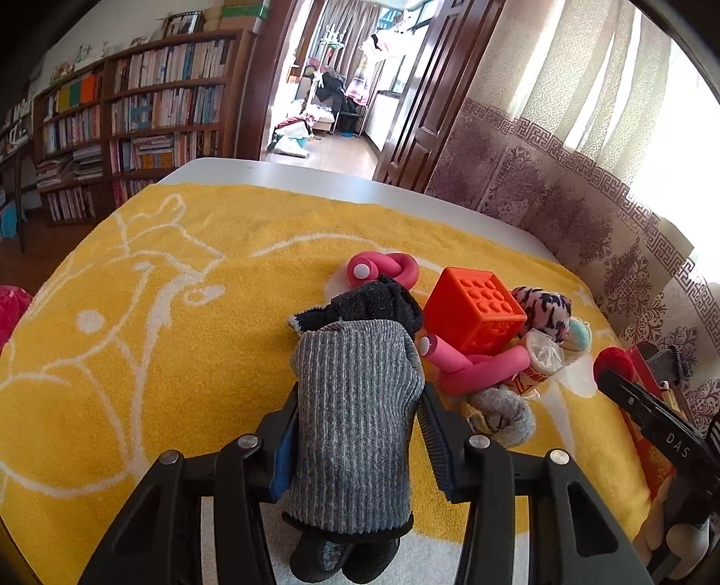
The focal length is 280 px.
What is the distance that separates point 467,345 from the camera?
0.178 meters

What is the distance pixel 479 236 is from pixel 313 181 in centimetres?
27.5

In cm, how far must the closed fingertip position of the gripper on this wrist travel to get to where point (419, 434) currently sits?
5.0

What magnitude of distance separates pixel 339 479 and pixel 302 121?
330.7 centimetres

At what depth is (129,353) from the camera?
0.413ft

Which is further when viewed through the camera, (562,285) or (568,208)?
(568,208)

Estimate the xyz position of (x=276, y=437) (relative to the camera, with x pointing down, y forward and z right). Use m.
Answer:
(0.038, 0.079, -0.028)

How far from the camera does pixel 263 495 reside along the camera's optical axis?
0.061 metres

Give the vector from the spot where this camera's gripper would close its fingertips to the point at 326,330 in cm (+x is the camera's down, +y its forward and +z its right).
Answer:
(-2.9, -2.0, -1.5)

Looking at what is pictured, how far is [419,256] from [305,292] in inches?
5.83

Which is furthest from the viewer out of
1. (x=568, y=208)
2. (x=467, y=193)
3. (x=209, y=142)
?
(x=209, y=142)

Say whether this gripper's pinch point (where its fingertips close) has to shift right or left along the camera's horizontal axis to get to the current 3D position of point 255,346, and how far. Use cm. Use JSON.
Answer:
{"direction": "left", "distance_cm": 6.7}

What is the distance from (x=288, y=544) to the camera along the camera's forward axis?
0.295 feet

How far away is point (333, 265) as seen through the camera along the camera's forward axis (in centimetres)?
24.1

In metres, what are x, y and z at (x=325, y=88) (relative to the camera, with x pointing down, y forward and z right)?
(-3.418, 3.078, -0.585)

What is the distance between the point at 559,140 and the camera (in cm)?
40.0

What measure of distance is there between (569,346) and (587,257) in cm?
39.5

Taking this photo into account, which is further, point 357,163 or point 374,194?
point 357,163

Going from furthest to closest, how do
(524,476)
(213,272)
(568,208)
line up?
(568,208) → (213,272) → (524,476)

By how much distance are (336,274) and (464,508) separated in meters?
0.198

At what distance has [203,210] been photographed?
9.93 inches

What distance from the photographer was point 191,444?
0.108m

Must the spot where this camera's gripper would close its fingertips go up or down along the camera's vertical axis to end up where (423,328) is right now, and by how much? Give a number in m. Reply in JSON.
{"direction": "up", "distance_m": 0.025}

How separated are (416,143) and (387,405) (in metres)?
1.305

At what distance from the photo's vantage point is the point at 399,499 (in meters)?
0.080

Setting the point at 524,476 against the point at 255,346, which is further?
the point at 255,346

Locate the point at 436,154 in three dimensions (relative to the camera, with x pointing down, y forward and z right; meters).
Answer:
(-0.636, 0.922, 0.280)
